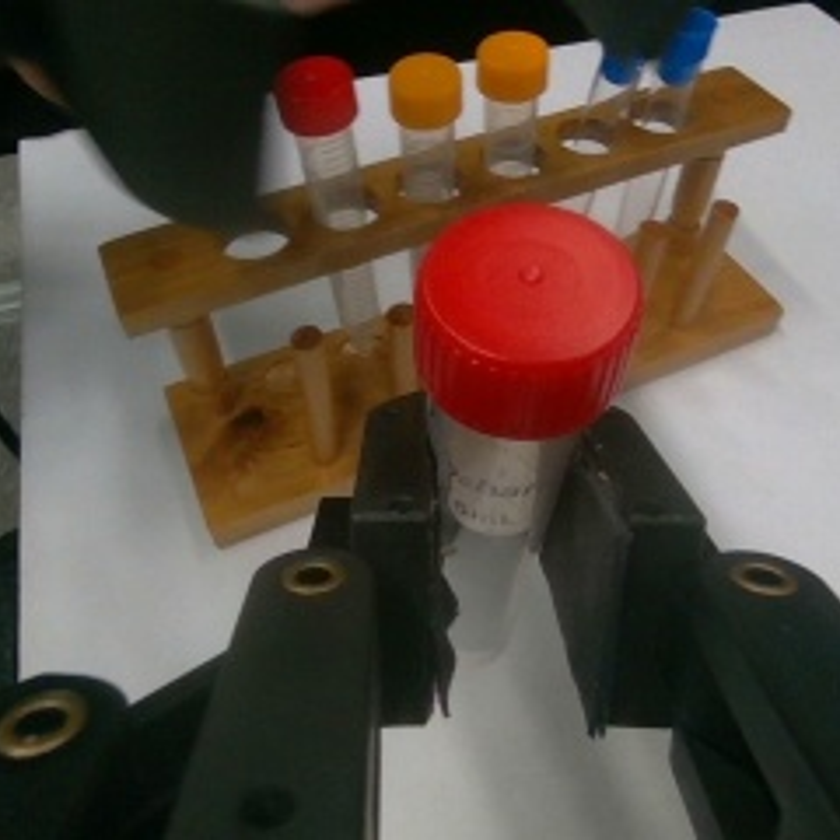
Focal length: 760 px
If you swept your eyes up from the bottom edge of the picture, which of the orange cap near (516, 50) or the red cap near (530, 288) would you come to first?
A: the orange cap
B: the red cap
B

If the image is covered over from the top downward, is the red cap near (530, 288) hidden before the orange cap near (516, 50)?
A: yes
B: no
B

